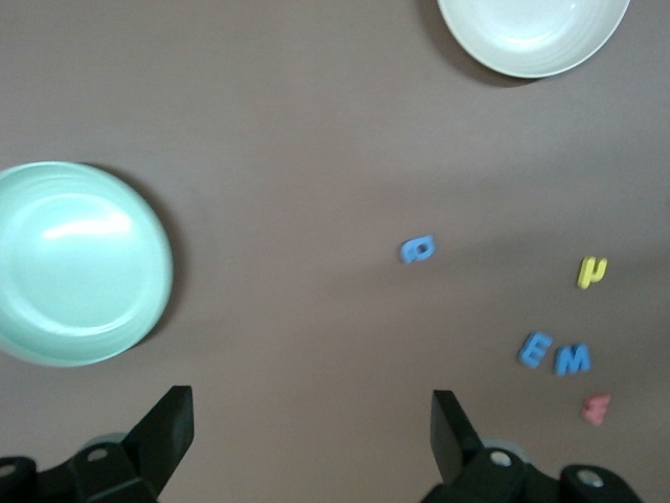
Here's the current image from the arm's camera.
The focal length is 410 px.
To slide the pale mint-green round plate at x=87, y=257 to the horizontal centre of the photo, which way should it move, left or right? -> right
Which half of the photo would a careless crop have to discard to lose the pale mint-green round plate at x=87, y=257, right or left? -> left
